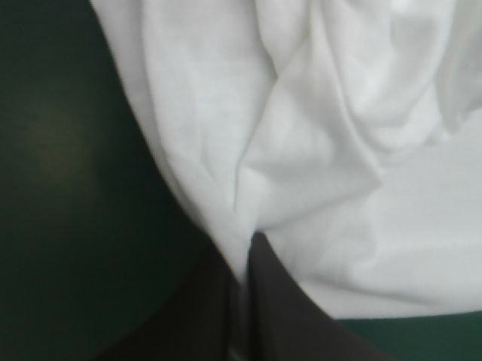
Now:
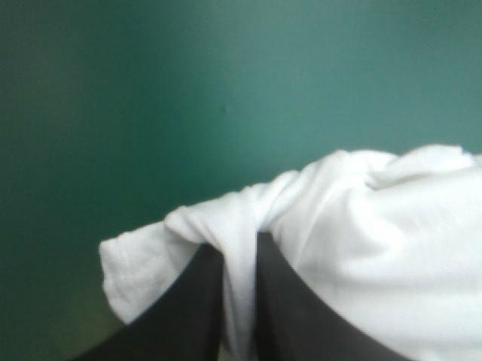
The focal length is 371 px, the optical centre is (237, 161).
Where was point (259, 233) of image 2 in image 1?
moved
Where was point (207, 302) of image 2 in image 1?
on the gripper
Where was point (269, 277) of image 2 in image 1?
on the gripper
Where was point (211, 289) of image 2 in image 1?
on the gripper
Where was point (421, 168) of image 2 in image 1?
out of view
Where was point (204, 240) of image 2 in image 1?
moved
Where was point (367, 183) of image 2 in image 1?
out of view
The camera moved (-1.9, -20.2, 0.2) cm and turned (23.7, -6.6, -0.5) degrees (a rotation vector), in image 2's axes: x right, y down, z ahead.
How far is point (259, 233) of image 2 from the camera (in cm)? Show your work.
Match in image 1: it moved, so can't triangulate
Depth by eye ≈ 11.5 cm
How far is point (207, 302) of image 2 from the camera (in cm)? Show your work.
Match in image 1: it moves with the camera, so can't triangulate
Depth by eye ≈ 7.9 cm
